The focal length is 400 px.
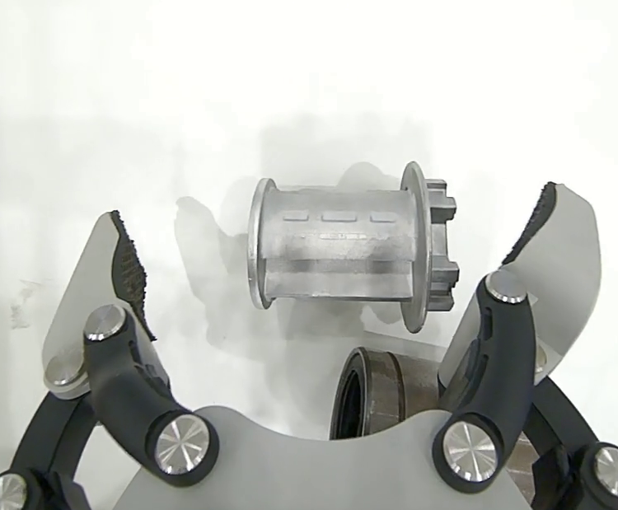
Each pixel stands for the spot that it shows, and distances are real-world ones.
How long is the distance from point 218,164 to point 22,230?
0.256 ft

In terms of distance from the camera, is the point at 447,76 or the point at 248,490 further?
the point at 447,76

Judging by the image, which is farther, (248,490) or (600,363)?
(600,363)

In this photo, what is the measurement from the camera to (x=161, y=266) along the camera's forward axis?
0.538 ft

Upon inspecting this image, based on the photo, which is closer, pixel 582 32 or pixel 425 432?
pixel 425 432

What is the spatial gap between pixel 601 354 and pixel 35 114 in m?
0.260

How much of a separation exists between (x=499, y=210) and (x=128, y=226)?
0.498ft

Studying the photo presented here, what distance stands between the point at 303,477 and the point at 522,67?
0.560 ft

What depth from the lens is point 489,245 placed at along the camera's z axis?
0.166 metres

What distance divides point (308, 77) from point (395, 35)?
0.041m

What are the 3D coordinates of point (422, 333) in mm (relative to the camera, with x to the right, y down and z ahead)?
(45, 33, 172)

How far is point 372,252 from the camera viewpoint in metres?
0.117

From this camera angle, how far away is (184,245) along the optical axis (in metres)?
0.163

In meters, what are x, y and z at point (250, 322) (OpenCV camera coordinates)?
(-0.026, 0.027, 0.169)

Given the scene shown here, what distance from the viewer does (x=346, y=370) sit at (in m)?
0.166

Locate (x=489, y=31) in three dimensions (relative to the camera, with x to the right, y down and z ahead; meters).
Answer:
(0.076, -0.094, 0.151)

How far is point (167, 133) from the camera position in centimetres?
15.5

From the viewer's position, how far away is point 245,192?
0.160 metres

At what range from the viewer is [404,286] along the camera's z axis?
119mm

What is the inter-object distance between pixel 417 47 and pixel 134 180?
127 mm

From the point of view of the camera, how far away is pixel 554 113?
0.158 meters
